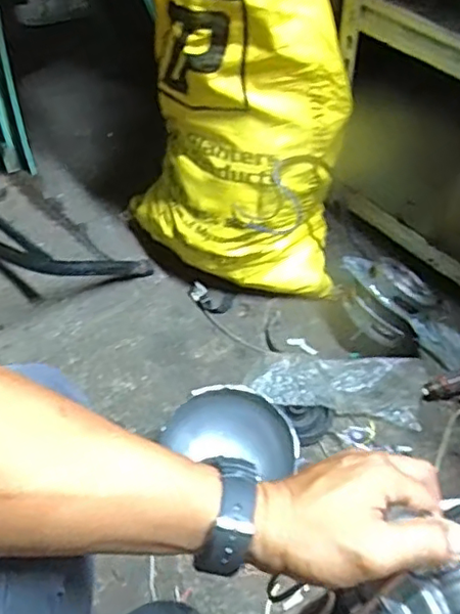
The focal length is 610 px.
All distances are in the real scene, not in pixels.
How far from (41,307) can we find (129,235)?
210 mm

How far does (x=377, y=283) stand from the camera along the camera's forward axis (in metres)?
0.894

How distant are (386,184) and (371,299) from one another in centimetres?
25.2

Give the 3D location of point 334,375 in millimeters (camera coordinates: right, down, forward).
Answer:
(150, 96, 888)

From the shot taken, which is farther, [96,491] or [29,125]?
[29,125]

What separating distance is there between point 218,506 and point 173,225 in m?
0.687

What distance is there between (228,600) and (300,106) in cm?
64.0

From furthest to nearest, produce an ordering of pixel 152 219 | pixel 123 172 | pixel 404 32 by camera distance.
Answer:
pixel 123 172
pixel 152 219
pixel 404 32

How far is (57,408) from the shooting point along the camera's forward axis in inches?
13.84

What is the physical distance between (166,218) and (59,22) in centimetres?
106.8

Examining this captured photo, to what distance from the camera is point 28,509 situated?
1.074ft

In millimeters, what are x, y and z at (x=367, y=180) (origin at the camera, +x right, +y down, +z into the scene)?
(241, -221, 1050)

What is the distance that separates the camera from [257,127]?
84.4 cm

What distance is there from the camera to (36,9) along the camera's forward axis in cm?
168.5

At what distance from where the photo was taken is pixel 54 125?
1.356 m

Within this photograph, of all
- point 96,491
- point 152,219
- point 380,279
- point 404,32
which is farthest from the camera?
point 152,219

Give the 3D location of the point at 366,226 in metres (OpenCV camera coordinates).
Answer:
(0.241, -0.142, 1.065)

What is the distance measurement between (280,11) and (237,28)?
5.7 cm

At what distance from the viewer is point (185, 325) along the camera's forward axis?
39.43 inches

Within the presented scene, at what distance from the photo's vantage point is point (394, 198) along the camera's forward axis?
1.033m

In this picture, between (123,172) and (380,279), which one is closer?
(380,279)

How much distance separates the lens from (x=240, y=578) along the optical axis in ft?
2.546

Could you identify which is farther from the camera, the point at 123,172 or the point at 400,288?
the point at 123,172
